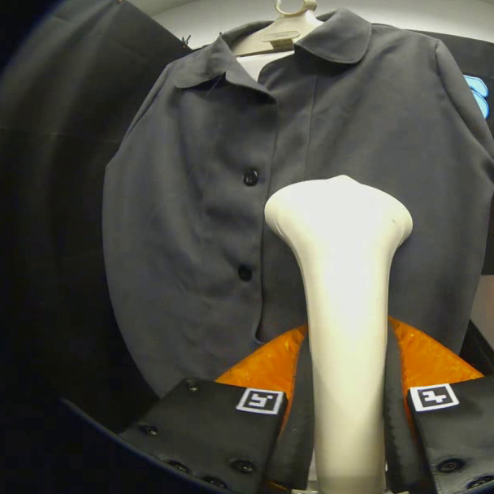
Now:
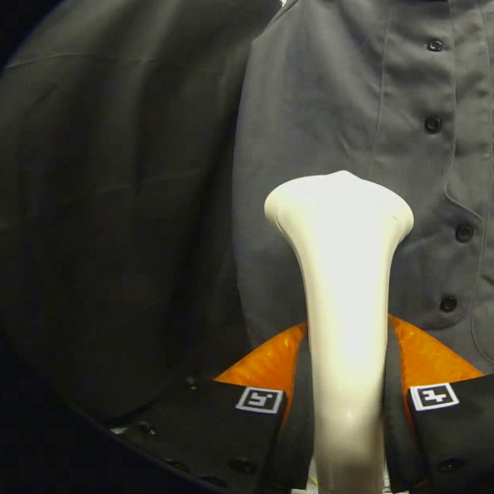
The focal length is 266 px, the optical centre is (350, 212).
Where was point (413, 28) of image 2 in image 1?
[235, 151]
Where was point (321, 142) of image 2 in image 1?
[161, 276]
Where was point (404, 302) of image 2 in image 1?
hidden
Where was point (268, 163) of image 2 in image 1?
[129, 289]
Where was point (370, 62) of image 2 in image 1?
[192, 197]
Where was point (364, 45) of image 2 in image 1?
[189, 174]
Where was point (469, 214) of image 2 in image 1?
hidden
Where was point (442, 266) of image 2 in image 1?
hidden
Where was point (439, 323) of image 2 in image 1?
hidden
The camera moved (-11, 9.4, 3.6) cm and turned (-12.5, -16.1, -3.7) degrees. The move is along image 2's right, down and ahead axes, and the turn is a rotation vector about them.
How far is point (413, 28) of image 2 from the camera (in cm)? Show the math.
In image 1: (235, 151)
Lens distortion: too large to triangulate
Estimated depth ~ 21.5 cm
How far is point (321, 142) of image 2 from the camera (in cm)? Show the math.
In image 1: (161, 276)
Lens distortion: too large to triangulate
Estimated depth ~ 26.0 cm
